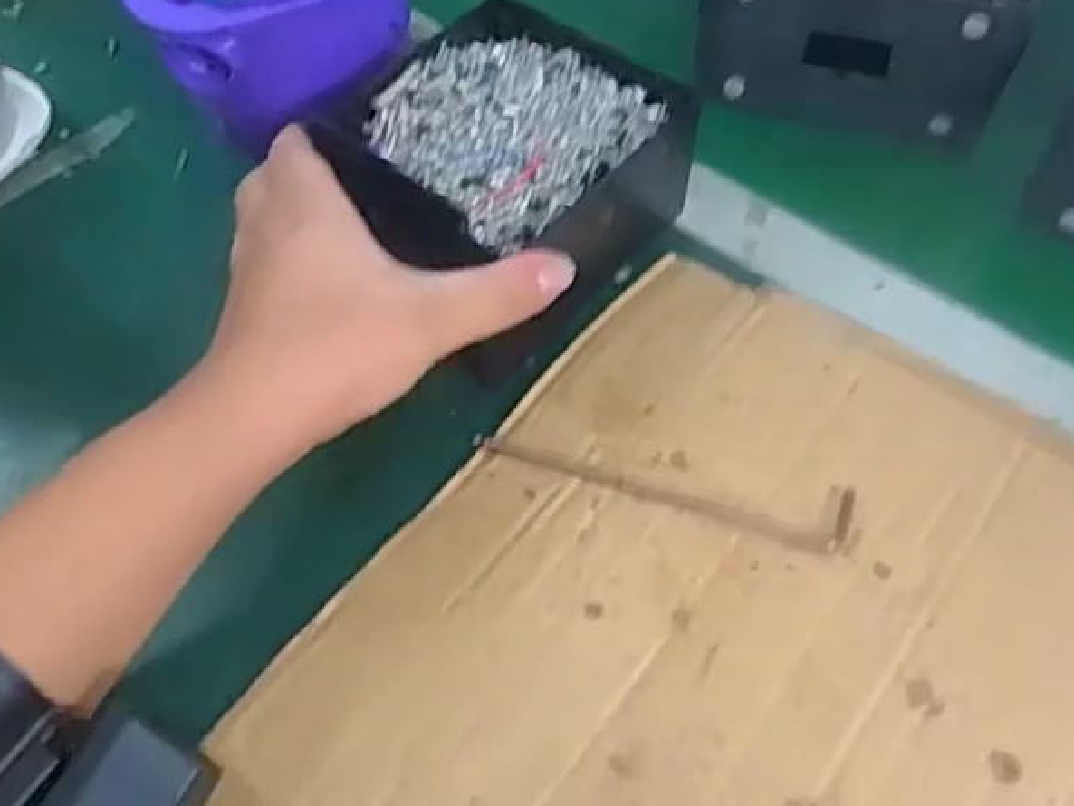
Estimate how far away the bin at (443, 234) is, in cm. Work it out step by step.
Endpoints: (400, 261), (666, 75)
Physical span ≈ 14.4 cm
Span in pixels = √((666 − 400)² + (261 − 75)²) = 325 px
Focal length ≈ 1010 px
Depth = focal length × physical span ÷ span in pixels = 1010 × 14.4 ÷ 325 = 44.8 cm
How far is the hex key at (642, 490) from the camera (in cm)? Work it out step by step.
Endpoints: (475, 447), (855, 502)
Physical span ≈ 14.5 cm
Span in pixels = √((855 − 475)² + (502 − 447)²) = 384 px
Depth = focal length × physical span ÷ span in pixels = 1010 × 14.5 ÷ 384 = 38.1 cm
